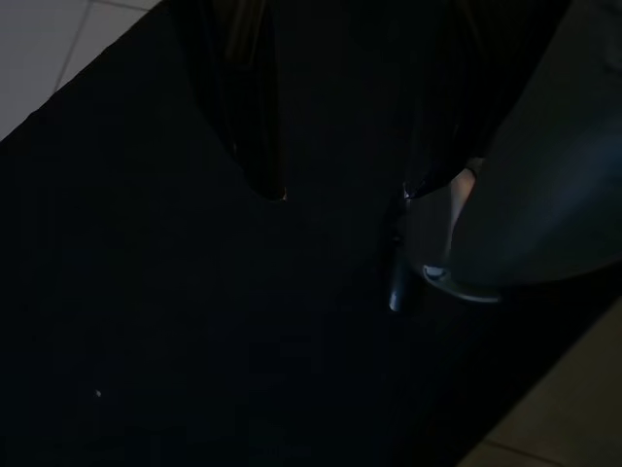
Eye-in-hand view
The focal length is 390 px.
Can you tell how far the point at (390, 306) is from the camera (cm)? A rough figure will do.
57 cm.
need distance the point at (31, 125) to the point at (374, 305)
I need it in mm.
666 mm.
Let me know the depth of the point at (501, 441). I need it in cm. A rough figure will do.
55 cm.
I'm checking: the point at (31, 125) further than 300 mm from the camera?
Yep.
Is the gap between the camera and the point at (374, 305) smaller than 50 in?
Yep.
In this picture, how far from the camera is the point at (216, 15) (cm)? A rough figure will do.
6 cm.
